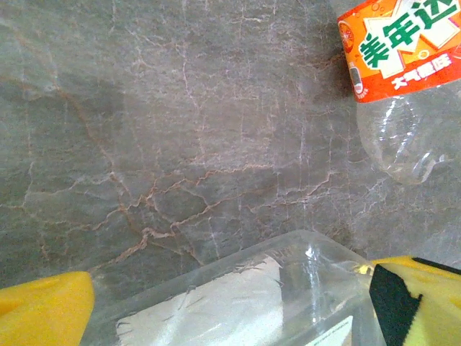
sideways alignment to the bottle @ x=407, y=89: right by 7.3 cm
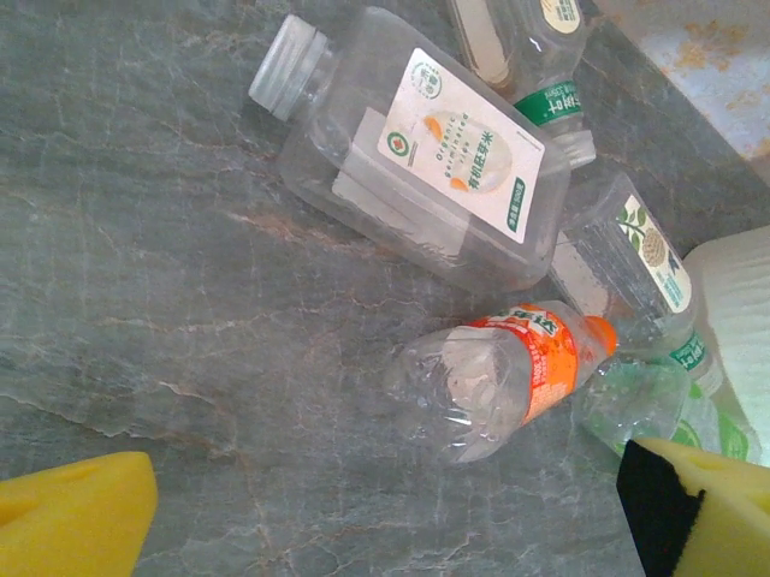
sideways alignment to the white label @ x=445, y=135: right by 2.7 cm
